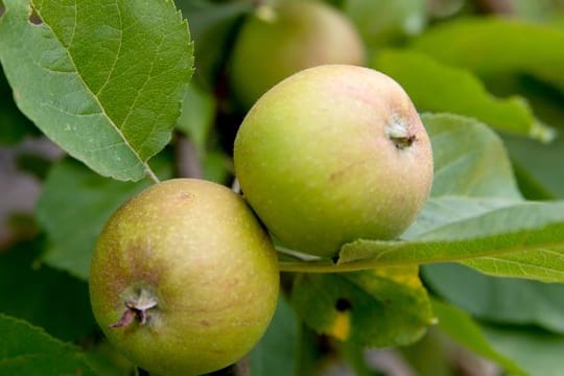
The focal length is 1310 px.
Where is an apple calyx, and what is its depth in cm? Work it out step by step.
Pixel: (137, 308)
Endpoints: (110, 327), (153, 294)
Apparent span = √((153 − 110)² + (327 − 294)²) = 54 px
True span ≈ 1.3 cm
Depth = focal length × true span / apparent span = 1310 × 1.3 / 54 = 31.5 cm
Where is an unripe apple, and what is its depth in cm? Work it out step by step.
Pixel: (334, 159)
Endpoints: (236, 165), (430, 153)
Apparent span = √((430 − 236)² + (165 − 153)²) = 194 px
True span ≈ 4.7 cm
Depth = focal length × true span / apparent span = 1310 × 4.7 / 194 = 31.7 cm
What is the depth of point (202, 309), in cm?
30.9
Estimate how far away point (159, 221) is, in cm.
31.5
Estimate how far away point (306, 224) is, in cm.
32.1
